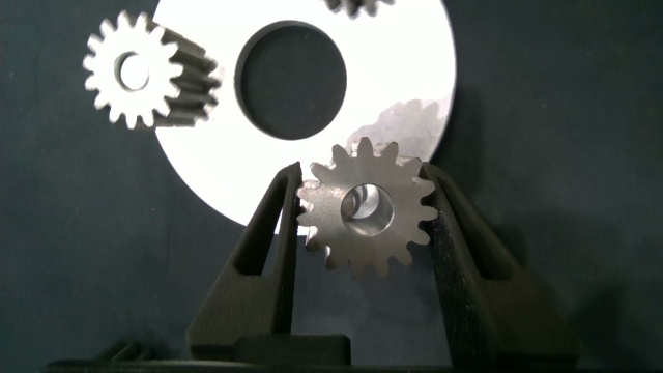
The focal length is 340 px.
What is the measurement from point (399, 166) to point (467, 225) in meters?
0.025

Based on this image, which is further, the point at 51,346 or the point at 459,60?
the point at 51,346

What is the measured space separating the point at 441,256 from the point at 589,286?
0.101 meters

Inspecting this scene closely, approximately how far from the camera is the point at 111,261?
18.3 centimetres

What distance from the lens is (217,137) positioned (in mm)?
151

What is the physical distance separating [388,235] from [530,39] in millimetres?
106

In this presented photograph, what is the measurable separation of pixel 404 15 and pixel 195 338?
0.134 meters

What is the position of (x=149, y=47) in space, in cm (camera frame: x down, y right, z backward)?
(-5.0, -6.5, -12.0)

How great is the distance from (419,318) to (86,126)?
194mm

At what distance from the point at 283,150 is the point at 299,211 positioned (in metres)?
0.053

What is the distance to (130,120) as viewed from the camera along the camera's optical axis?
12.5 cm

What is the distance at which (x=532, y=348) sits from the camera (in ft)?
0.206

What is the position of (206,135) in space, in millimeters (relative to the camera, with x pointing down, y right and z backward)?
(-23, -56, -151)

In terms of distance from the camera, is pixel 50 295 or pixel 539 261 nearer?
pixel 539 261

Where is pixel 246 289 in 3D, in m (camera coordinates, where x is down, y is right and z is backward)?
(0.022, -0.018, -0.073)

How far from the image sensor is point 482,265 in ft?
0.288

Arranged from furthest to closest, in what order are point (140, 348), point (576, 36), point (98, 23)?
point (140, 348) → point (98, 23) → point (576, 36)

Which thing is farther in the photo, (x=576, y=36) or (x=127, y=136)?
(x=127, y=136)

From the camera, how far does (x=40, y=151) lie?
0.587 ft

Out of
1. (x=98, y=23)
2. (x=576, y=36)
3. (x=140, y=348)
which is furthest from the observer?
(x=140, y=348)

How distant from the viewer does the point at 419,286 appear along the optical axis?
15.9 centimetres

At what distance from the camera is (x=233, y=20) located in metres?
0.143

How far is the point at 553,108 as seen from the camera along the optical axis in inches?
5.49
